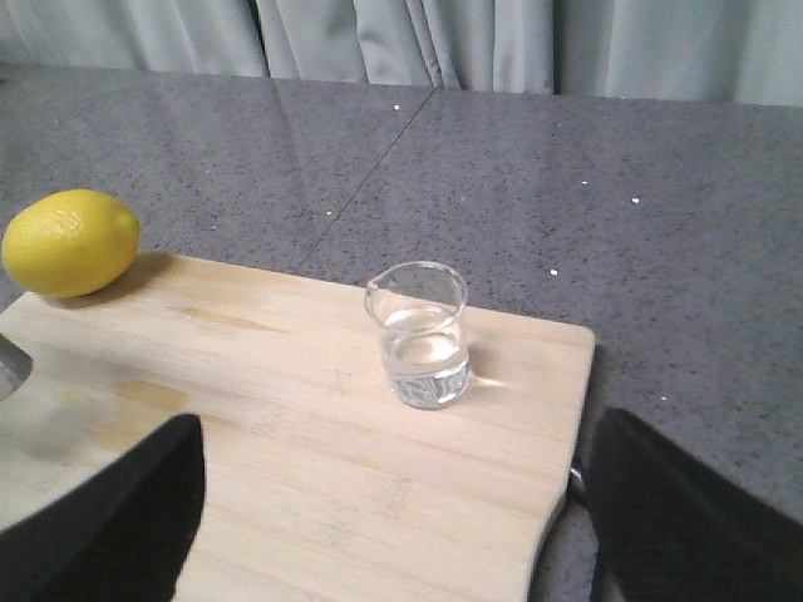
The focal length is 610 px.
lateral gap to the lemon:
20 centimeters left
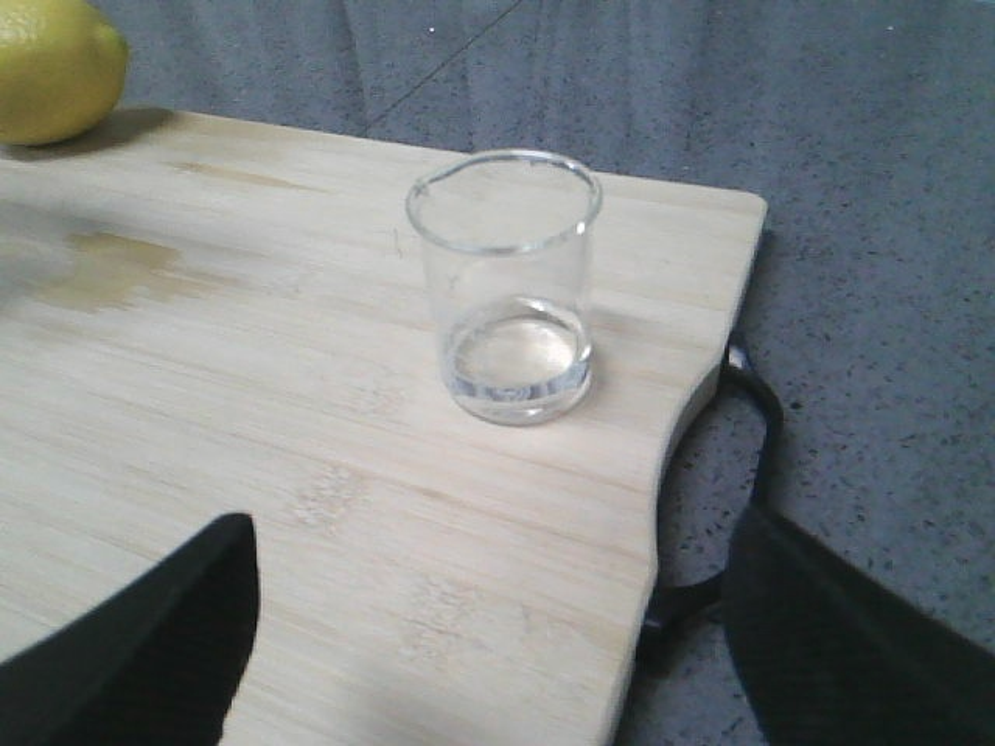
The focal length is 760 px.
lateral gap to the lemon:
19 centimeters left
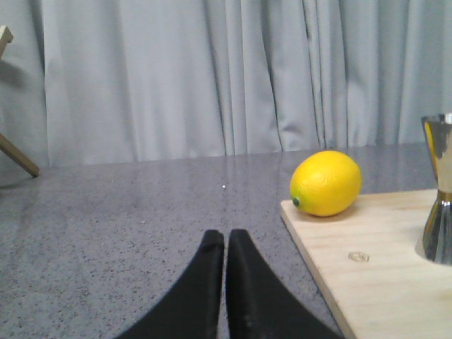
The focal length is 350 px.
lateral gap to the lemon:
11 centimeters right
